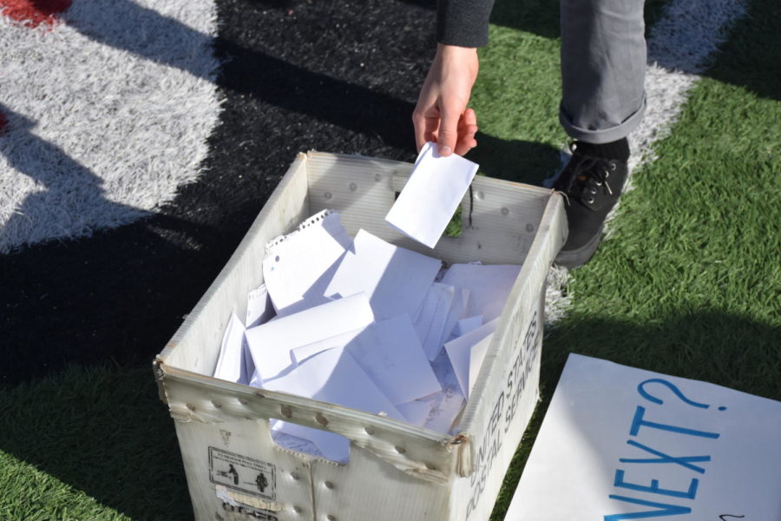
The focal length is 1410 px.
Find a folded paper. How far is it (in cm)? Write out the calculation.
Pixel: (431, 194)
Opposite edges: (408, 234), (455, 154)
Apparent span = √((455 - 408)² + (234 - 154)²) = 93 px
Physical span ≈ 11.8 cm
Depth = focal length × physical span / apparent span = 1410 × 11.8 / 93 = 178.9 cm
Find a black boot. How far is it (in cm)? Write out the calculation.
Pixel: (590, 196)
Opposite edges: (569, 267), (604, 146)
Apparent span = √((604 - 569)² + (267 - 146)²) = 126 px
Physical span ≈ 19.5 cm
Depth = focal length × physical span / apparent span = 1410 × 19.5 / 126 = 218.2 cm
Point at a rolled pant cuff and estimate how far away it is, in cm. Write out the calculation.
Pixel: (603, 132)
Opposite edges: (565, 131), (639, 122)
Apparent span = √((639 - 565)² + (131 - 122)²) = 75 px
Physical span ≈ 11.4 cm
Depth = focal length × physical span / apparent span = 1410 × 11.4 / 75 = 214.3 cm
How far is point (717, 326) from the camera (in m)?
2.054
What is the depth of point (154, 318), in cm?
210.9
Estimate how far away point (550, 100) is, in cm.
249.6
